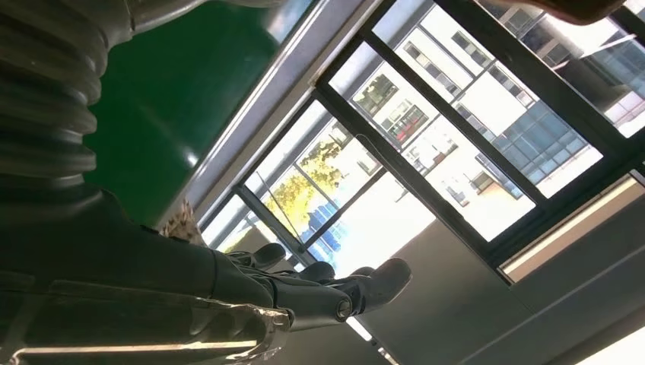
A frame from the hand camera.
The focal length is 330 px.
<question>What depth would a depth sensor at the camera report for the spot at (414, 262)?
1. 0.54 m
2. 2.51 m
3. 1.16 m
4. 0.25 m</question>
<answer>2.</answer>
